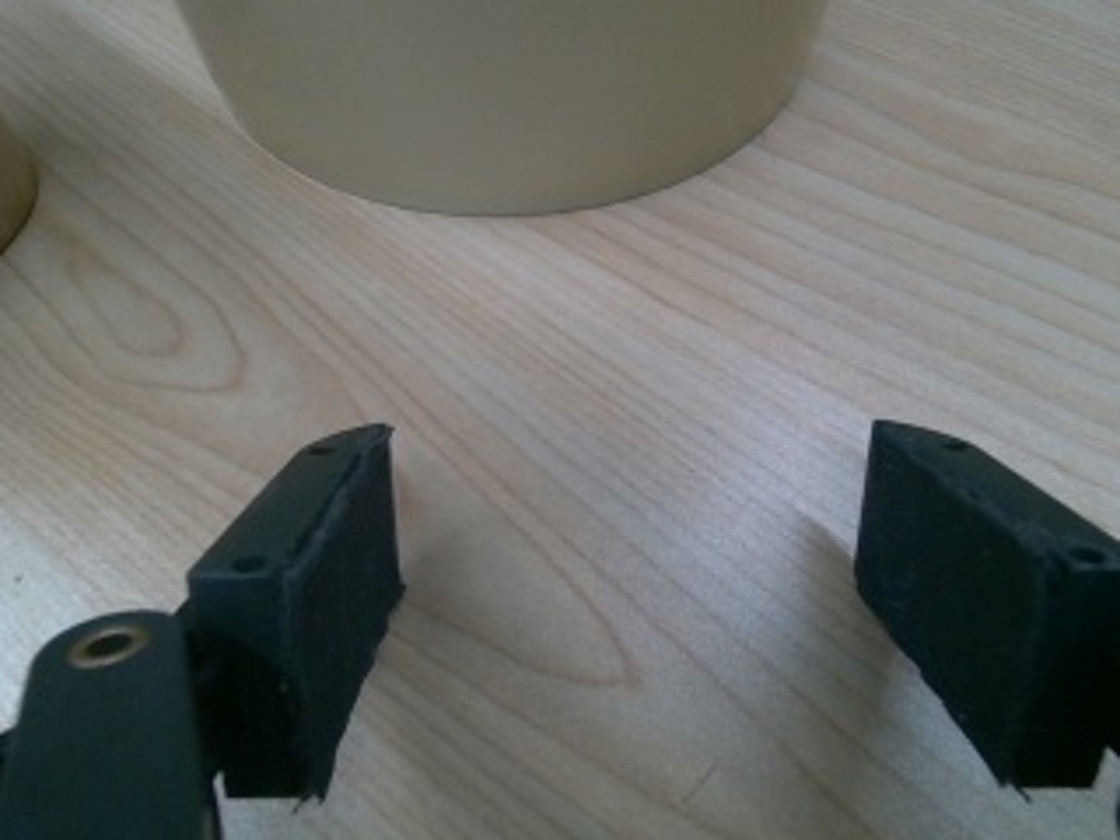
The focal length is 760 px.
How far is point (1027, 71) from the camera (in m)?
0.161
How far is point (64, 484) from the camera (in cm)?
11.3
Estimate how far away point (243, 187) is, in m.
0.144
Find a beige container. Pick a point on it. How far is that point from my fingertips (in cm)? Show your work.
Where the fingertips would meet: pixel (626, 463), depth ≈ 11.2 cm
Beige container: pixel (456, 106), depth ≈ 12.0 cm
Forward = object depth - fingertip depth = 12.0 - 11.2 = 0.8 cm
Right of the fingertips ≈ -2.6 cm
Down from the fingertips ≈ -5.6 cm
Straight-line distance = √(forward² + right² + down²) = √(0.8² + (-2.6)² + (-5.6)²) = 6.2 cm
